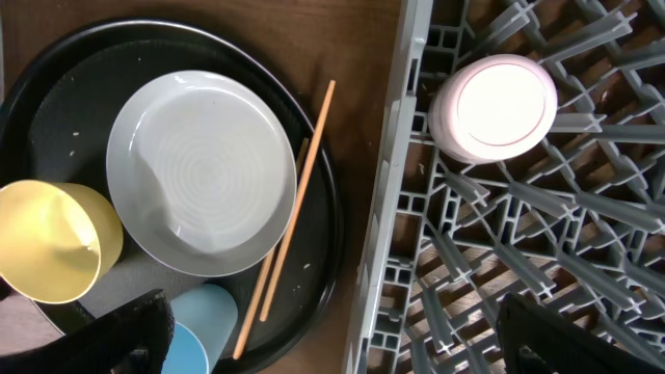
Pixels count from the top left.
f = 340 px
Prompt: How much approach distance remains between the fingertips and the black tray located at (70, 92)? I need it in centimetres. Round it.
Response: About 26 cm

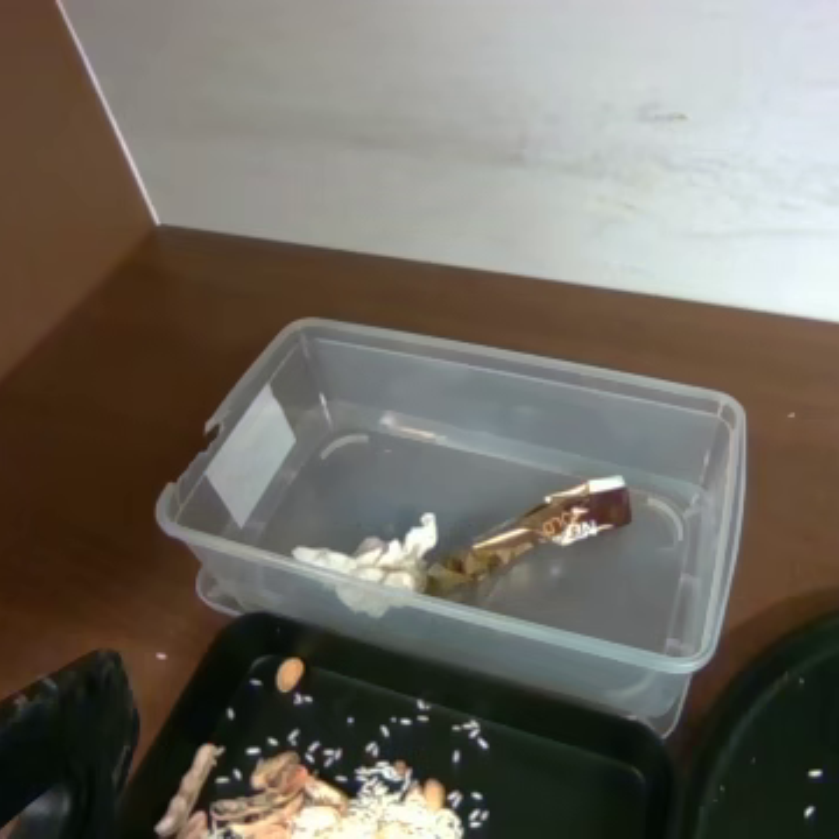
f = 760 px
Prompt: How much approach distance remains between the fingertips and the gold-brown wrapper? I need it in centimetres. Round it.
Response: About 35 cm

